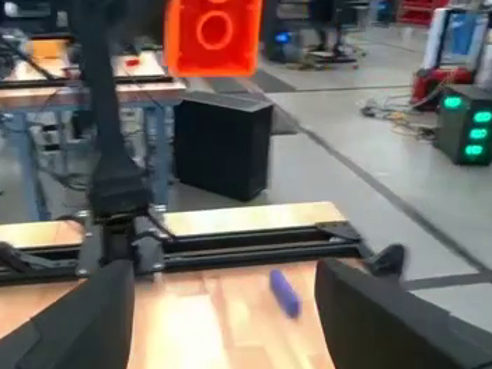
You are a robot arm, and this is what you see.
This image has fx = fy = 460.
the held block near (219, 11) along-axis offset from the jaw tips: 8.9 centimeters.
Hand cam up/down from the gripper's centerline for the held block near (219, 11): Up.
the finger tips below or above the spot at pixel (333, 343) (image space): Above.
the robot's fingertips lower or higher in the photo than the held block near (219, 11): Lower.
